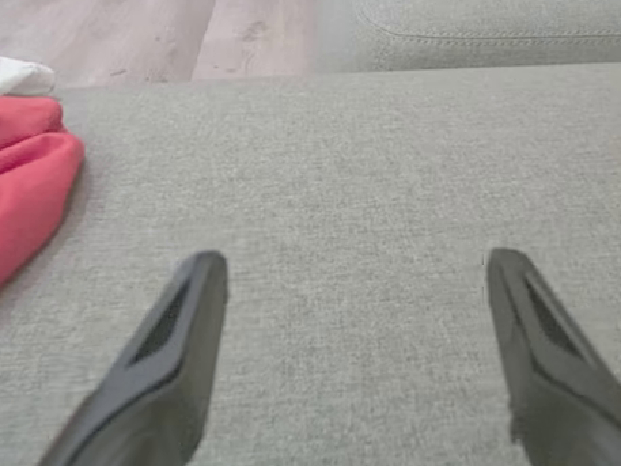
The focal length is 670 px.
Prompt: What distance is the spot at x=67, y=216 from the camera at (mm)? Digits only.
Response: 249

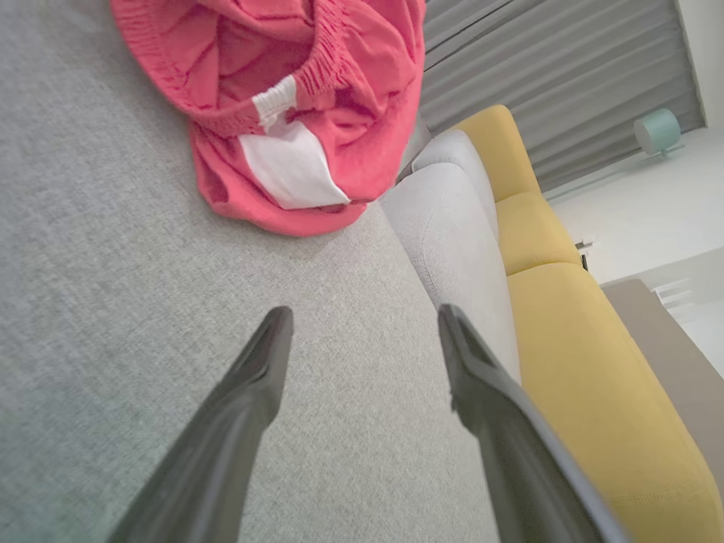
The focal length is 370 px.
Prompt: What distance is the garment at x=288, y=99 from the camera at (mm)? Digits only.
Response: 168

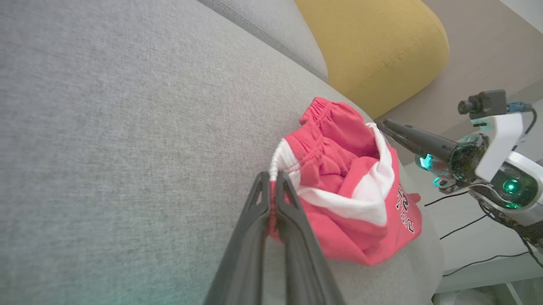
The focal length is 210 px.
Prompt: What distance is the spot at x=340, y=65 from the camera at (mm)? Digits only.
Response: 743

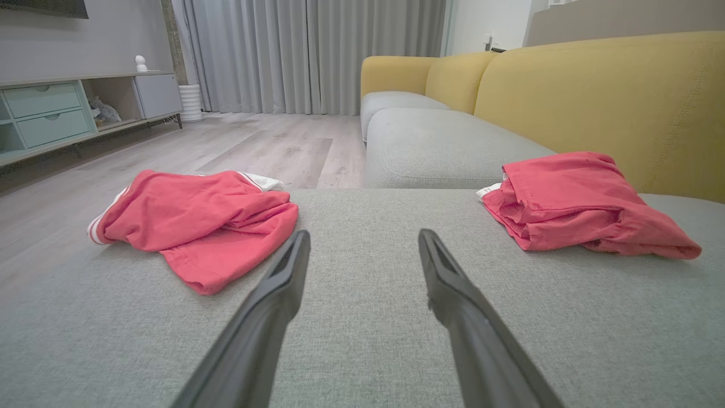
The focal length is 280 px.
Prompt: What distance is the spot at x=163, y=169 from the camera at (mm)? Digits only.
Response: 1597

